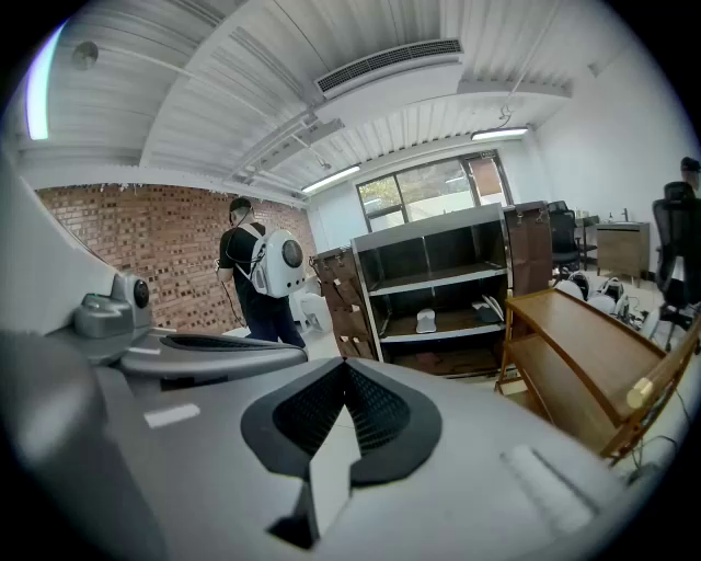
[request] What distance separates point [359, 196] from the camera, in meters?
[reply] 3.646 meters
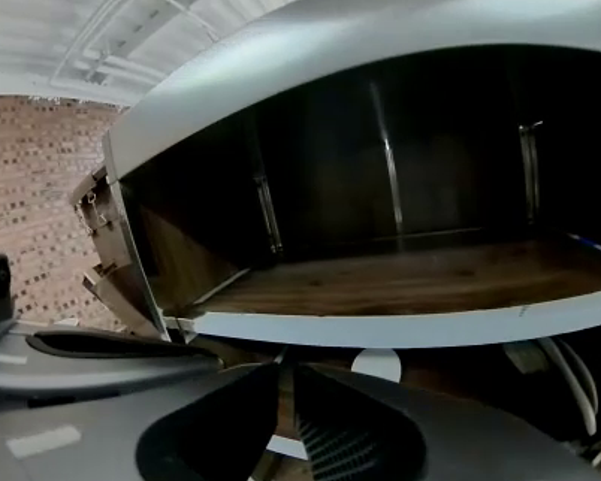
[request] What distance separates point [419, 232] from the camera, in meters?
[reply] 0.550 meters
